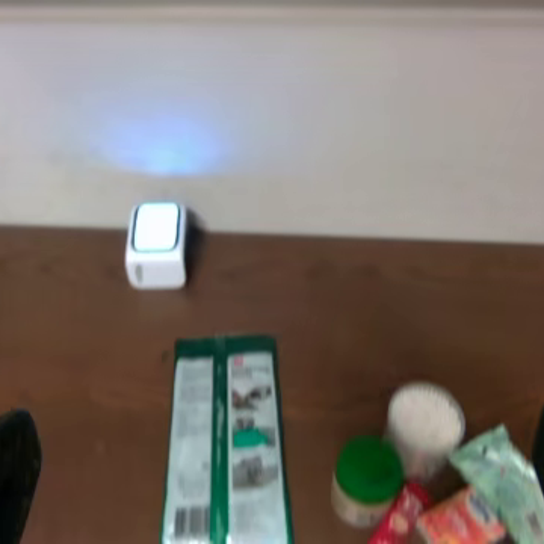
If a banner gradually covered the image from the bottom up, which of the white-lidded jar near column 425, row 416 or the red packet near column 408, row 506 would be hidden first?
Answer: the red packet
If pixels are streamed from the bottom row upward, does the barcode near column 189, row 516 arrive after the white-lidded jar?
Answer: no
Would pulling the barcode toward the white-lidded jar mean dragging it to the left in the image?
Answer: no
If this photo were rotated 180 degrees, would the white-lidded jar end up to the right or left of the barcode?
Answer: left
